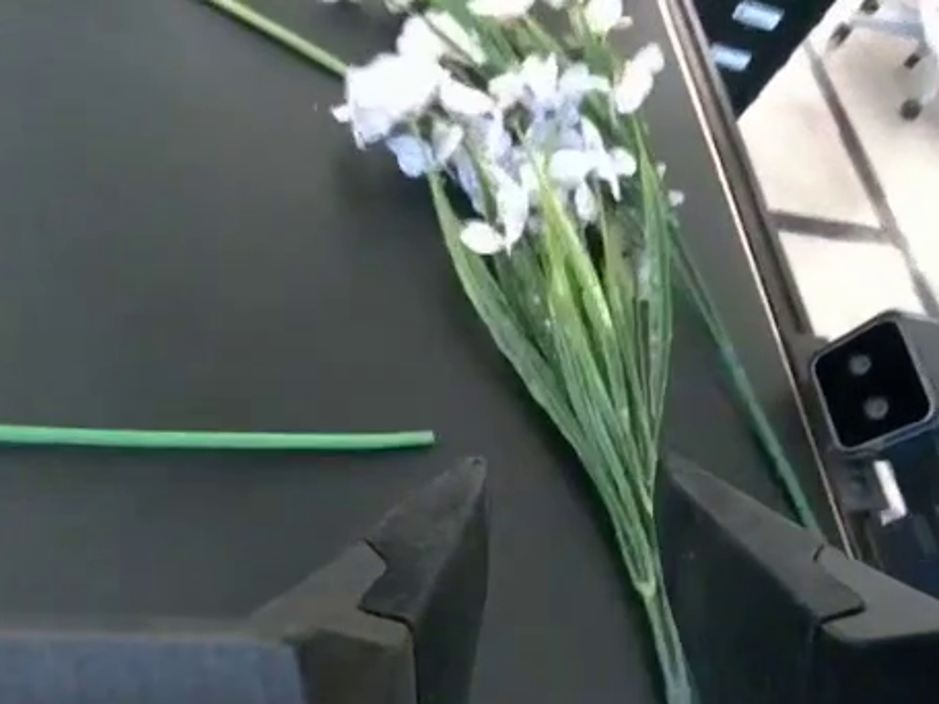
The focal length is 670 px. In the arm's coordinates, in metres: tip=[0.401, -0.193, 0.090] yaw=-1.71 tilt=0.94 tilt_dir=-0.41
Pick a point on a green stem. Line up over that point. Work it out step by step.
Green stem: pixel (182, 439)
Going straight down, the gripper lands at: (438, 611)
Gap right in the picture ≈ -0.076 m
Gap up in the picture ≈ 0.039 m
Picture right, in the arm's axes = (cos(yaw), sin(yaw)) = (cos(-1.71), sin(-1.71)) = (-0.139, -0.990)
Picture up, in the arm's axes = (-sin(yaw), cos(yaw)) = (0.990, -0.139)
Move = gap right × picture right + gap up × picture up = -0.076 × (-0.139, -0.990) + 0.039 × (0.990, -0.139) = (0.049, 0.070) m
New position = tip + move = (0.401, -0.193) + (0.049, 0.070) = (0.450, -0.123) m
Distance to move = √(0.049² + 0.070²) = 0.085 m
Lined up already (within 0.02 m)? 0.085 ≥ 0.02, so no
